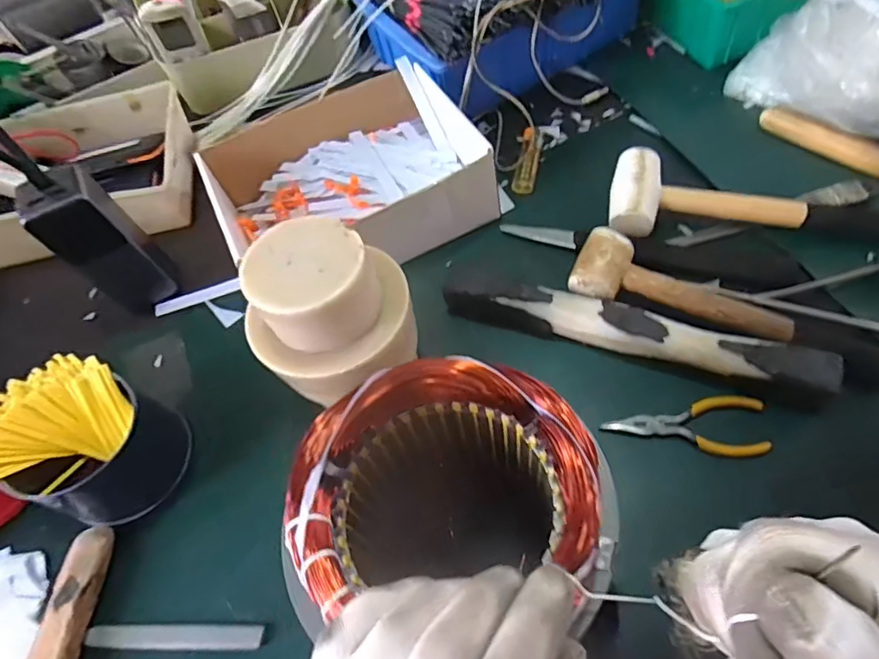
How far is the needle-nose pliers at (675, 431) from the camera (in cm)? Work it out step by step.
Opposite edges: (599, 430), (772, 444)
Real span across the line of sight ≈ 13.5 cm
Span in pixels = √((772 - 599)² + (444 - 430)²) = 174 px
Focal length ≈ 530 px
Depth = focal length · real span / span in pixels = 530 · 13.5 / 174 = 41.1 cm
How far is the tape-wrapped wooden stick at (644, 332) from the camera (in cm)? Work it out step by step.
Opposite edges: (445, 287), (843, 385)
Real span across the line of sight ≈ 33.7 cm
Span in pixels = √((843 - 445)² + (385 - 287)²) = 410 px
Depth = focal length · real span / span in pixels = 530 · 33.7 / 410 = 43.6 cm
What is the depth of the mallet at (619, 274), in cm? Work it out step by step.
Opposite edges: (575, 260), (794, 322)
Real span across the line of sight ≈ 19.3 cm
Span in pixels = √((794 - 575)² + (322 - 260)²) = 228 px
Depth = focal length · real span / span in pixels = 530 · 19.3 / 228 = 44.9 cm
